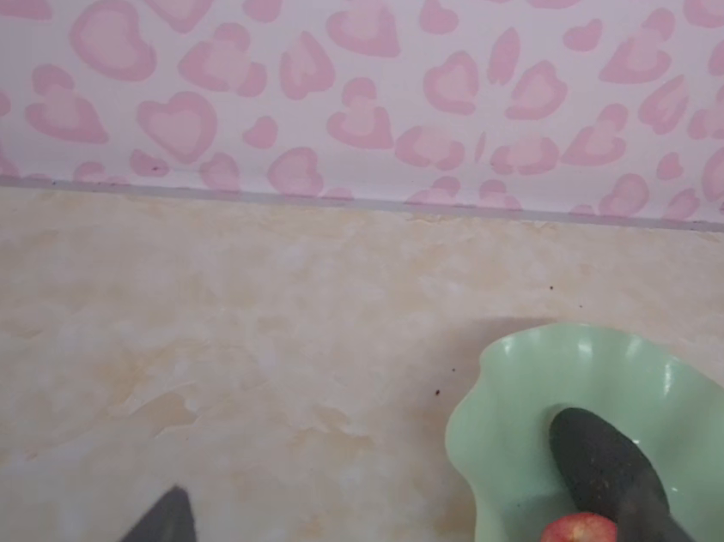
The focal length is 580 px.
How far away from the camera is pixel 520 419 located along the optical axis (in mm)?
416

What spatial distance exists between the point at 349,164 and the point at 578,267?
0.255 metres

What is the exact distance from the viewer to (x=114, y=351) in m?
0.451

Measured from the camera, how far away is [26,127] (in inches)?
21.97

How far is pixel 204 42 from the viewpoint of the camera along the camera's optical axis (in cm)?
50.8

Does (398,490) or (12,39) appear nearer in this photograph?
(398,490)

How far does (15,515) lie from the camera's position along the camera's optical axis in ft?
1.214

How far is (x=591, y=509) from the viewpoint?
1.211ft

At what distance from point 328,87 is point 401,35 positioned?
0.084 meters

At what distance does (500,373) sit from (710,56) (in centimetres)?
39.4

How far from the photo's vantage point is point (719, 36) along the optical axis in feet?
1.716

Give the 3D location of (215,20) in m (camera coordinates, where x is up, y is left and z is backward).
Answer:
(0.208, 0.128, -0.496)

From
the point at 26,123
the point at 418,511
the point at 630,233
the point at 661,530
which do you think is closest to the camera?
the point at 661,530

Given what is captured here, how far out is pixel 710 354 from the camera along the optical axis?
0.514 m

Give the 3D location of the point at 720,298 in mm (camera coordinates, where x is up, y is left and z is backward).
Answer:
(-25, -363, -565)

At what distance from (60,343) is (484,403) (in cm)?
30.9

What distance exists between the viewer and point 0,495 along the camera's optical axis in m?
0.377

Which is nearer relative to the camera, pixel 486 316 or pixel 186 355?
pixel 186 355

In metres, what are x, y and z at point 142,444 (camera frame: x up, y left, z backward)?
(-0.103, 0.142, -0.407)

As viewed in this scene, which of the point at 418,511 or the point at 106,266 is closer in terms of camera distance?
the point at 418,511

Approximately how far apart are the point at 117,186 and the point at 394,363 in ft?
1.109

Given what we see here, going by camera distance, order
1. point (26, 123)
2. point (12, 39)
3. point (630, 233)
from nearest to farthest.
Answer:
1. point (12, 39)
2. point (26, 123)
3. point (630, 233)

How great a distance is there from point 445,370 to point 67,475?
0.867 ft
